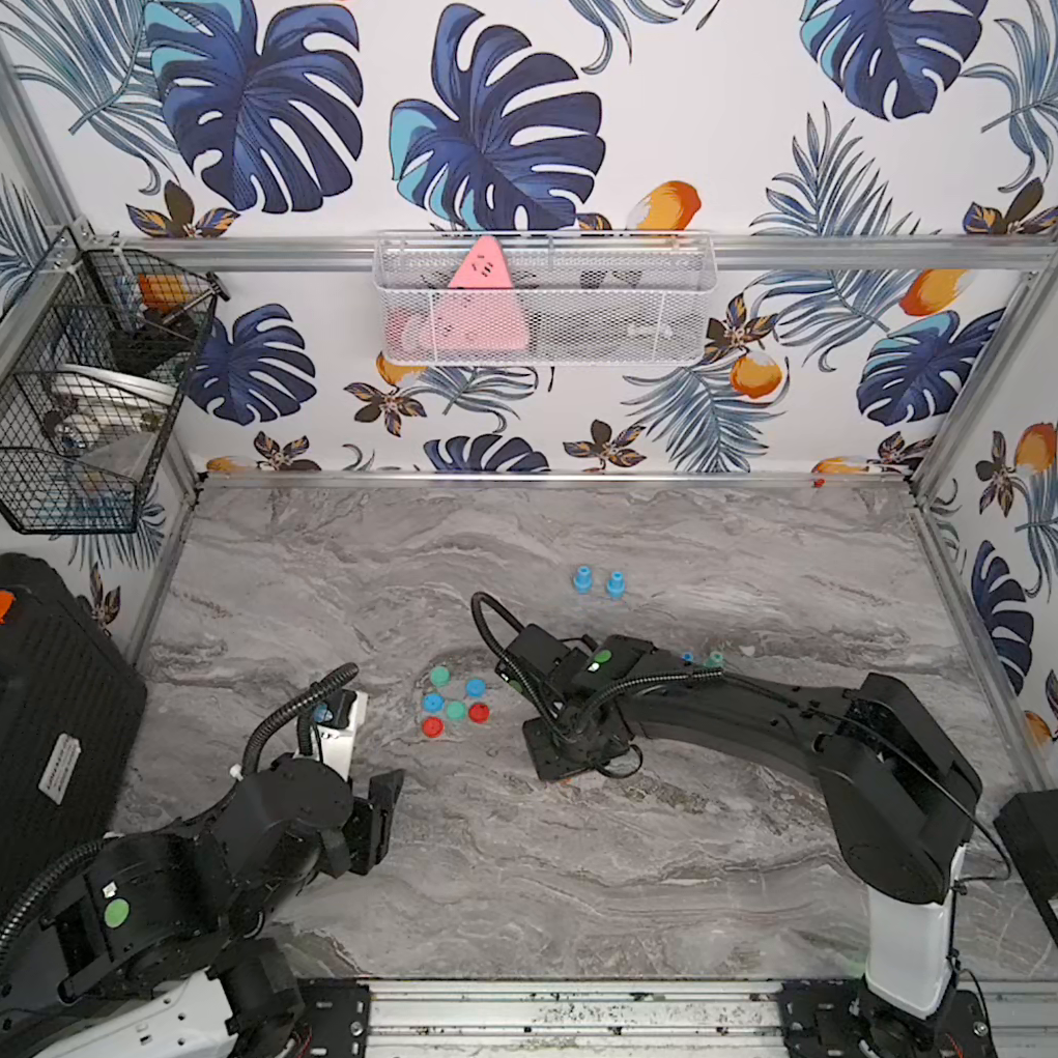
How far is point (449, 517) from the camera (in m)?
1.196
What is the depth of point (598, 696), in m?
0.621
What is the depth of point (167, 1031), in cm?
60.8
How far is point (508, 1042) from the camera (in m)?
0.756
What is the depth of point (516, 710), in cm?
98.9
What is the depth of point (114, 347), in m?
0.947
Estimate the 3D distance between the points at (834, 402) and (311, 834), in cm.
100.1
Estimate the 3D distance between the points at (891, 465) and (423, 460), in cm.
77.6
